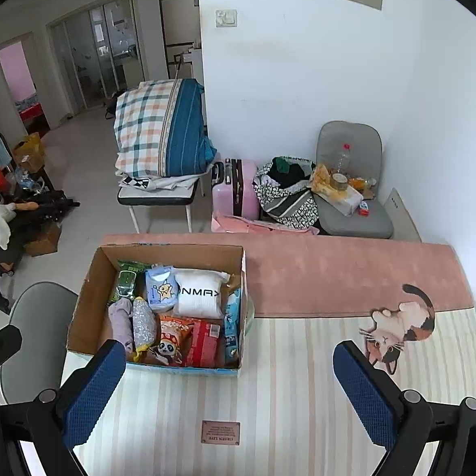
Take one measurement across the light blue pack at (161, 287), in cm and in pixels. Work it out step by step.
Physical size ≈ 11.0 cm
Edge pixels: (161, 265), (162, 313)
Size in the image = √((162 - 161)² + (313 - 265)²) = 48 px
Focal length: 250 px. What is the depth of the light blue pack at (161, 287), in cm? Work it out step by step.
Depth = focal length × physical size / size in the image = 250 × 11.0 / 48 = 57.3 cm
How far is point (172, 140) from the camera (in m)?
1.090
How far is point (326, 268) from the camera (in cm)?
61.0
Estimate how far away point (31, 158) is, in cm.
141.1
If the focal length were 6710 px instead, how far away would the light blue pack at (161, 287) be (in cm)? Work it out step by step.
Depth = focal length × physical size / size in the image = 6710 × 11.0 / 48 = 1537.7 cm
